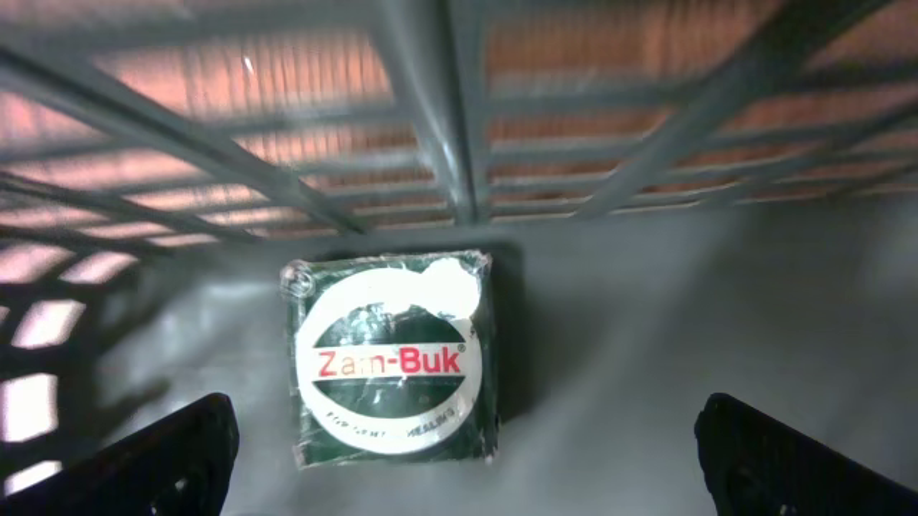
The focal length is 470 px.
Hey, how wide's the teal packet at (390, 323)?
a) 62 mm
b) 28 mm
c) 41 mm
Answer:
a) 62 mm
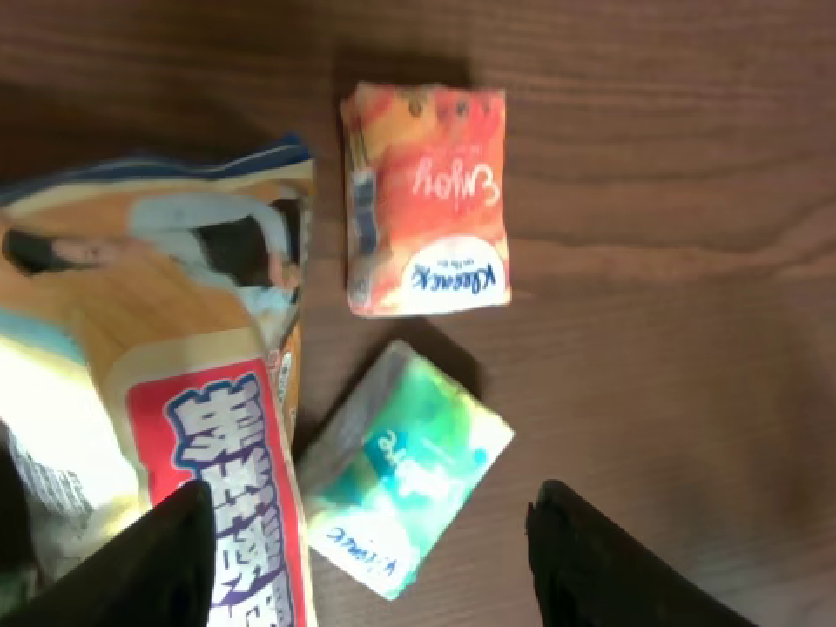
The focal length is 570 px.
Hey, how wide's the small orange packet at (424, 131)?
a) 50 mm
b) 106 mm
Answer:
a) 50 mm
